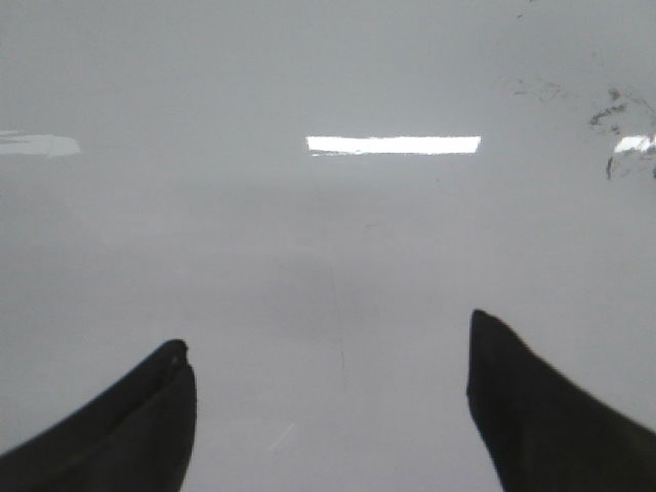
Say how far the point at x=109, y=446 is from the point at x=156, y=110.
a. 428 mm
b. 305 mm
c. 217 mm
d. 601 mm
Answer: b
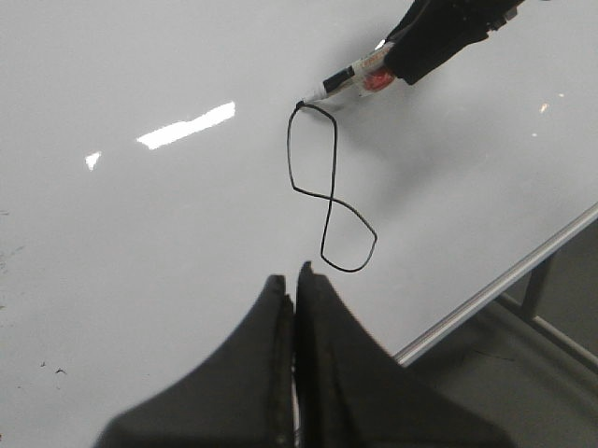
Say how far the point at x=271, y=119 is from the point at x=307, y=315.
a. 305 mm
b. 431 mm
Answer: a
